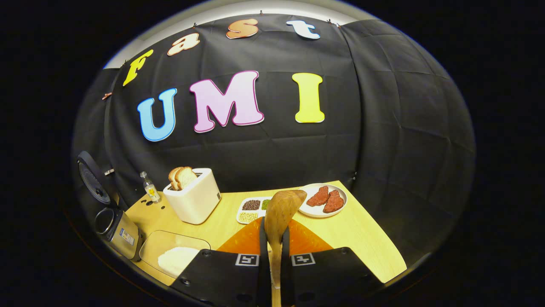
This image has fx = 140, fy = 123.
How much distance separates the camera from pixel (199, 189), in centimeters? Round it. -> 41
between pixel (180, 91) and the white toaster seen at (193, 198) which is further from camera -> pixel (180, 91)
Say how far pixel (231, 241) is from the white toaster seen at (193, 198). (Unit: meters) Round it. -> 0.38
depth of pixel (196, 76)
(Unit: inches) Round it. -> 20
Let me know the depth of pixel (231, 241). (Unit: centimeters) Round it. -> 8
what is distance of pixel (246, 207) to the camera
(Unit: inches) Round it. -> 19
